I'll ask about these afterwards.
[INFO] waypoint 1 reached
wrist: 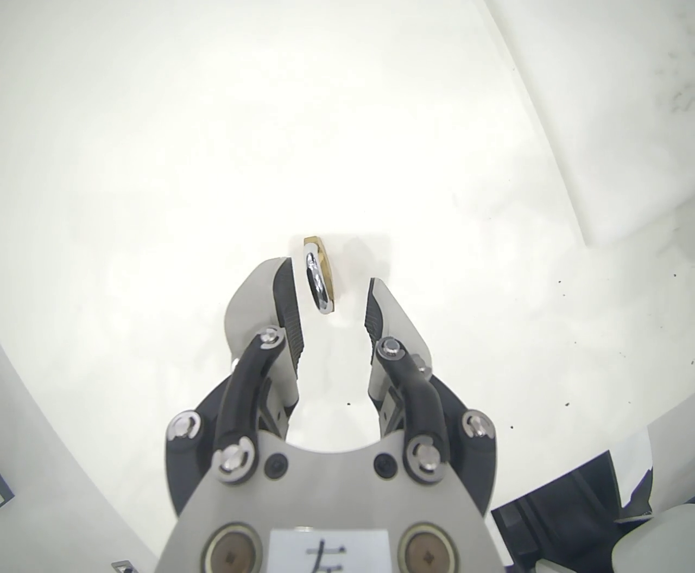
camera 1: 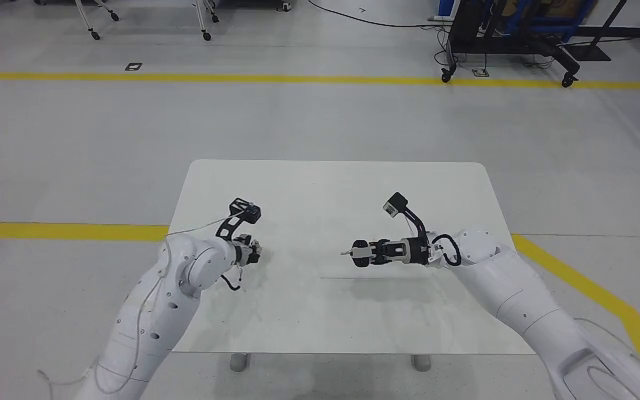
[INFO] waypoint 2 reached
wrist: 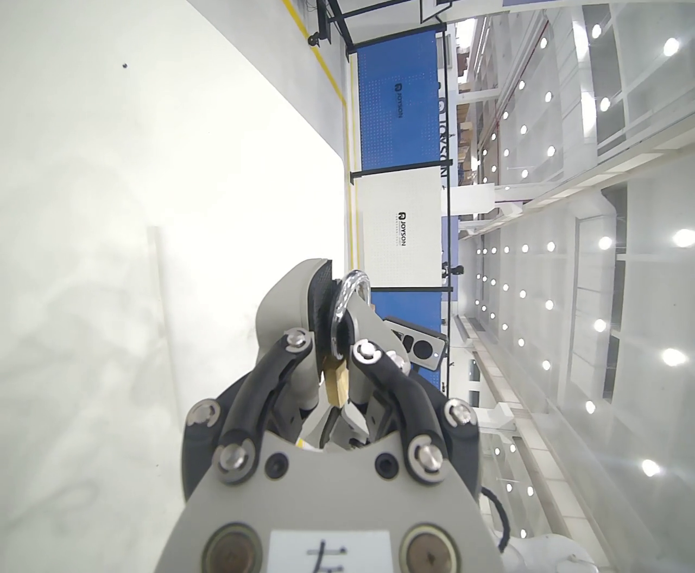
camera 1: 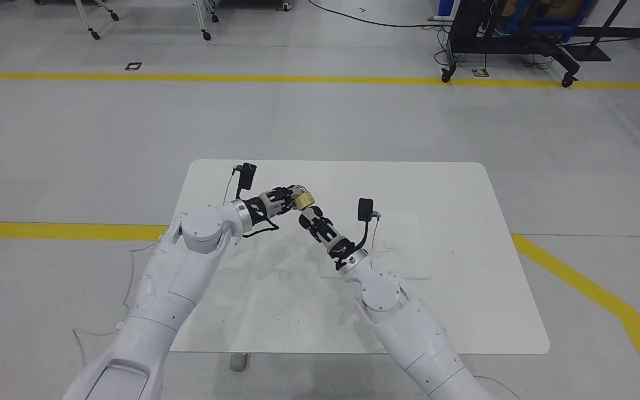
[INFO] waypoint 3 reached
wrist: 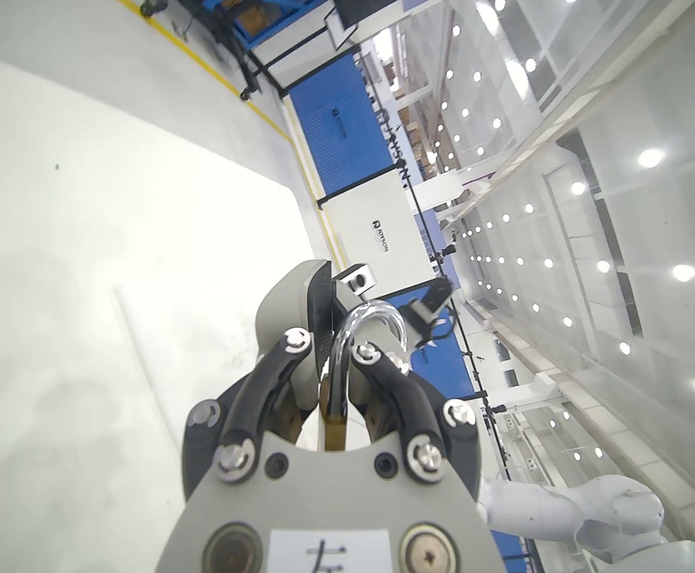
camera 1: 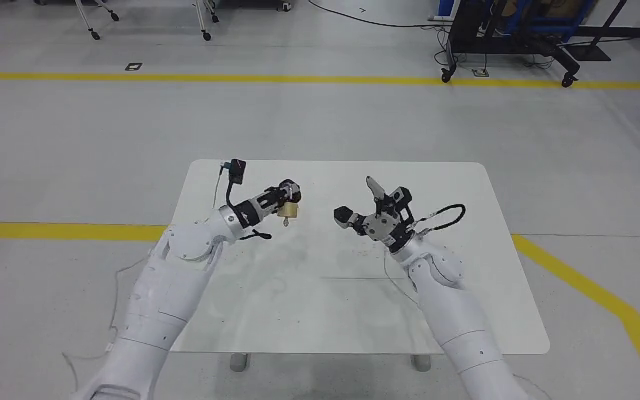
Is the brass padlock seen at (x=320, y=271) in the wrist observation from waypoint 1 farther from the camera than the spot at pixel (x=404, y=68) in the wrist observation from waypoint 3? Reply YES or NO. NO
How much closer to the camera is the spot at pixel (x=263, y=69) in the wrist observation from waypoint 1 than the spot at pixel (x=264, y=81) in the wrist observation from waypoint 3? 2691mm
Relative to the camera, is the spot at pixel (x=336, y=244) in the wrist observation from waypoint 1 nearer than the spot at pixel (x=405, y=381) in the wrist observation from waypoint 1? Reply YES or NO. NO
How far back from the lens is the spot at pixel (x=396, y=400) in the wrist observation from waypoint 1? 75mm
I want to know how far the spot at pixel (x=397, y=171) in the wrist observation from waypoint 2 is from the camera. 2957mm
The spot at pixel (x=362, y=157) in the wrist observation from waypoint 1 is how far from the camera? 165mm
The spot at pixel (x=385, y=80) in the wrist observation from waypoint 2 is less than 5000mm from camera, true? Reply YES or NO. YES
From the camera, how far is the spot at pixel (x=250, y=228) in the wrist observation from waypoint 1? 172mm
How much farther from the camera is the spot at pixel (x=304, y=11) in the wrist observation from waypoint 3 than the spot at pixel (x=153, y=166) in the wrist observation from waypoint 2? 2030mm
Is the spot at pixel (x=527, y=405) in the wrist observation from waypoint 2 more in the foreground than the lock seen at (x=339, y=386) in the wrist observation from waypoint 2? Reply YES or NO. NO
